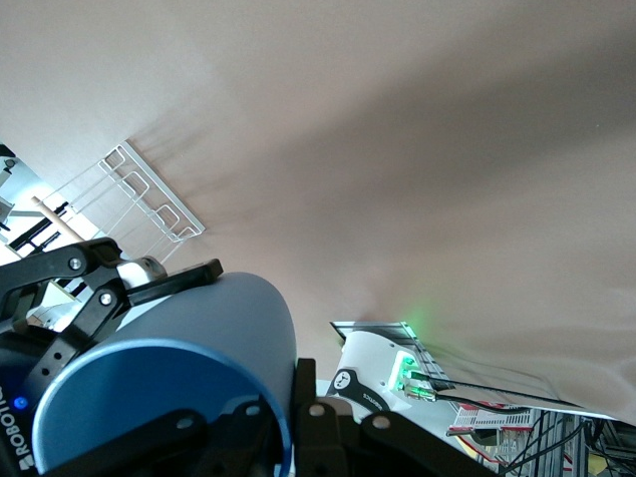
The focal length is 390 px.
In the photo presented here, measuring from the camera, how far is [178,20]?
0.481 metres

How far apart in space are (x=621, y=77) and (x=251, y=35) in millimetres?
368

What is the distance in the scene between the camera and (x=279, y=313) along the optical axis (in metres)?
0.167

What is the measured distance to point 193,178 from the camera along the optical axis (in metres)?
0.706

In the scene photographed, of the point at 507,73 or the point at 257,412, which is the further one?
the point at 507,73

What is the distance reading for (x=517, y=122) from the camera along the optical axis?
0.379 m

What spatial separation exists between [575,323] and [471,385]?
0.293 m

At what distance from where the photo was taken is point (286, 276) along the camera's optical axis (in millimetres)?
792

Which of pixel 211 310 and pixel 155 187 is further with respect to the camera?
pixel 155 187

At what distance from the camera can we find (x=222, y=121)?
570 mm

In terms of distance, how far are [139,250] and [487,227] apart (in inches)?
34.52

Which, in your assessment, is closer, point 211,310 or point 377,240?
point 211,310

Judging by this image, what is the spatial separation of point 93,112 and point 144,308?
0.676 metres

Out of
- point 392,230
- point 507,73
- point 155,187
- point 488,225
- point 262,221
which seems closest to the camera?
point 507,73

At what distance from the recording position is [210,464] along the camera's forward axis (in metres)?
0.088

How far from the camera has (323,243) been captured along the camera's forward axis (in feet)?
2.163

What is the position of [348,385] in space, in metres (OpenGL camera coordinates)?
(0.059, -0.283, -0.744)

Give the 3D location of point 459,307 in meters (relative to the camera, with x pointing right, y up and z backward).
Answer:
(0.225, -0.109, -0.610)

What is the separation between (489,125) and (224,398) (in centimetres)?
36.1

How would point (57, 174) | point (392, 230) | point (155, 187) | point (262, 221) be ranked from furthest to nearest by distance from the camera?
point (57, 174), point (155, 187), point (262, 221), point (392, 230)

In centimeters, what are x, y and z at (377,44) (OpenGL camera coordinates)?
(6.0, 19.6, -38.9)

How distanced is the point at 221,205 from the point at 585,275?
57.7 cm

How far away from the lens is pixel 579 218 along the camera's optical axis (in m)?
0.417
